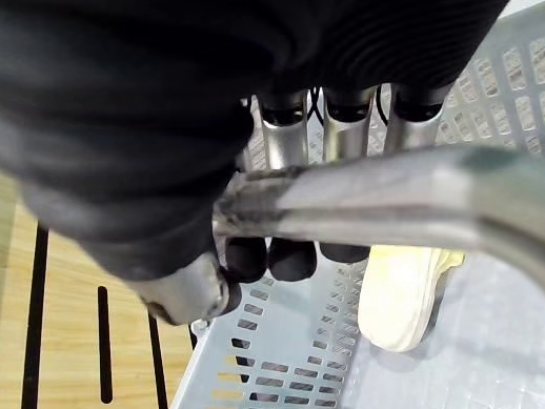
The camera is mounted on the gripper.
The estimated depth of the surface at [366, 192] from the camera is 63 millimeters.
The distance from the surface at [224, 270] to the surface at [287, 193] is 43 millimeters.
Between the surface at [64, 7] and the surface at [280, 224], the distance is 57 millimeters.
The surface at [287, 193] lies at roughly 80 millimeters from the camera.
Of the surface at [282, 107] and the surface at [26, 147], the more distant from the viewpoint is the surface at [282, 107].
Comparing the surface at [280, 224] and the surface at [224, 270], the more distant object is the surface at [224, 270].
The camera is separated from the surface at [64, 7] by 43 millimeters.
